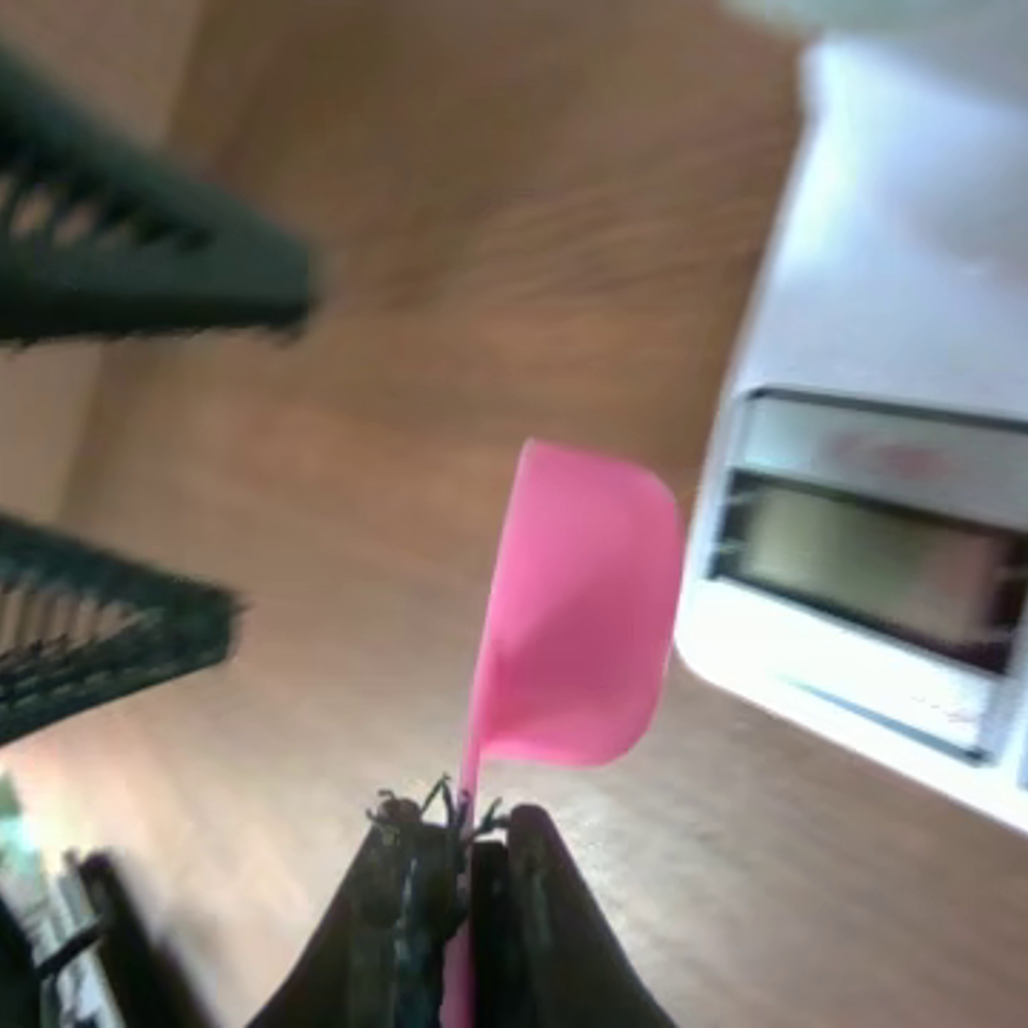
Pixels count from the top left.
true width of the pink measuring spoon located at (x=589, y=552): 0.023 m.
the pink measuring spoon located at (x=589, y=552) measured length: 0.041 m.
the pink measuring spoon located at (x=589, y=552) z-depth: 0.119 m.
